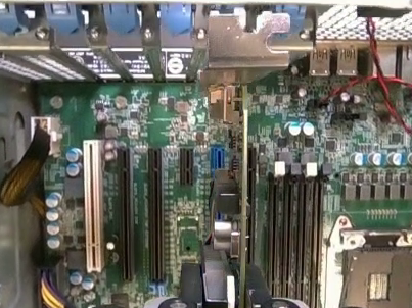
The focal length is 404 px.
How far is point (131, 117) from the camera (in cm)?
26.7
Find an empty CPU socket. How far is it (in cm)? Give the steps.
Position in the image: (372, 276)
Edges: (344, 279), (411, 286)
Size in the image = √((411 − 344)² + (286 − 279)²) = 67 px
True size ≈ 5.0 cm
Distance = focal length × true size ÷ size in the image = 404 × 5.0 ÷ 67 = 30.1 cm
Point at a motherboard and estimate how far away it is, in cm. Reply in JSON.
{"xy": [168, 122], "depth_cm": 26.9}
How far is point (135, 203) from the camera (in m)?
0.272
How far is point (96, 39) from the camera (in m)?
0.155
